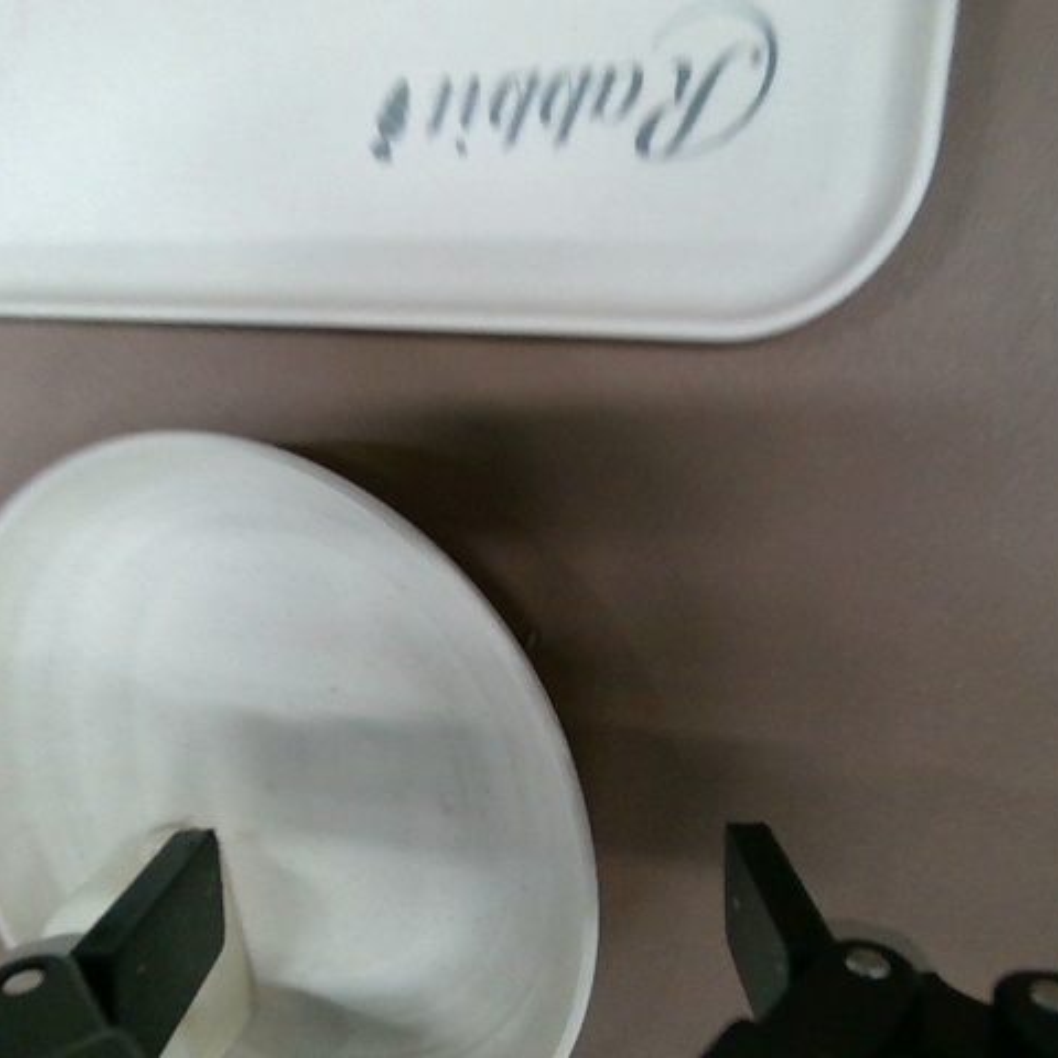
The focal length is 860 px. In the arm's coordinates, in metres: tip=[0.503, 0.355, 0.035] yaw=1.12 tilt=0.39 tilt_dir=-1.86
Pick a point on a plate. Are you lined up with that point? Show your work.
Plate: pixel (203, 638)
Where the gripper would land: (536, 770)
Error right in the picture ≈ -0.101 m
Error up in the picture ≈ 0.018 m
Picture right, in the arm's axes = (cos(yaw), sin(yaw)) = (cos(1.12), sin(1.12)) = (0.436, 0.900)
Picture up, in the arm's axes = (-sin(yaw), cos(yaw)) = (-0.900, 0.436)
Move = error right × picture right + error up × picture up = -0.101 × (0.436, 0.900) + 0.018 × (-0.900, 0.436) = (-0.060, -0.083) m
Target = tip + move = (0.503, 0.355) + (-0.060, -0.083) = (0.443, 0.272) m
Distance to move = √((-0.060)² + (-0.083)²) = 0.102 m
Lined up (within 0.02 m)? 0.102 ≥ 0.02, so no
